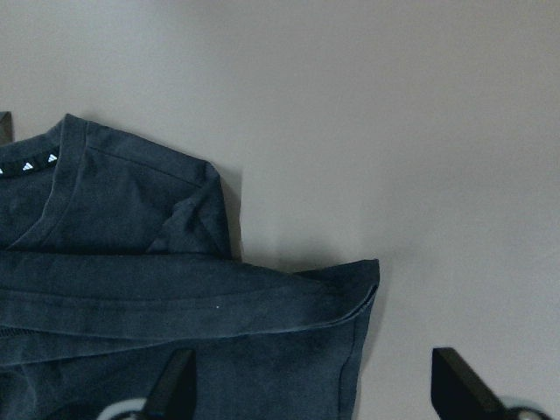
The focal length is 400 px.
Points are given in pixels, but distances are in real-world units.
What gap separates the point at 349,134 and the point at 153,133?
142 mm

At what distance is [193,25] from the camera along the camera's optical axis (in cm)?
31.4

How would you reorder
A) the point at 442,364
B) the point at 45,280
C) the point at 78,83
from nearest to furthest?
the point at 442,364
the point at 45,280
the point at 78,83

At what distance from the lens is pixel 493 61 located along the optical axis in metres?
0.27

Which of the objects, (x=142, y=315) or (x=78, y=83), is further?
(x=78, y=83)

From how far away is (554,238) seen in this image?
9.40 inches

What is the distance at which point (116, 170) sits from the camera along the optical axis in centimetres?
28.3

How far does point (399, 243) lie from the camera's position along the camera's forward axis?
0.25 metres

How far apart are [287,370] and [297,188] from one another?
0.374 feet

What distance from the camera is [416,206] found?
255 millimetres

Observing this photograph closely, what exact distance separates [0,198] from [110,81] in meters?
0.12

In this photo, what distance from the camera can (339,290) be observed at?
242 millimetres

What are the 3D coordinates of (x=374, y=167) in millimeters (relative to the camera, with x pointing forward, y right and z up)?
(265, 62, 27)

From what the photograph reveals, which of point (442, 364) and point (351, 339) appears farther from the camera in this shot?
point (351, 339)

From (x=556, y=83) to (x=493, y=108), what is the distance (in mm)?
44

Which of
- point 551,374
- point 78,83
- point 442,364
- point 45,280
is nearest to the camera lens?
point 442,364

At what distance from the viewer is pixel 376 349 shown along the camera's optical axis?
238 millimetres

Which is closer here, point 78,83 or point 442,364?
point 442,364

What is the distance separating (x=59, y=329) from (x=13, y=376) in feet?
0.17

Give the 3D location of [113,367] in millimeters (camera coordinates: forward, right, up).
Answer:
(252, -104, -100)

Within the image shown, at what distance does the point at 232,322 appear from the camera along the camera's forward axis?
236 millimetres

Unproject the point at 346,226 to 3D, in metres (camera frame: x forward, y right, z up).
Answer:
(0.259, 0.043, -0.011)

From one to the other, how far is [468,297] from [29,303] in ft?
0.88
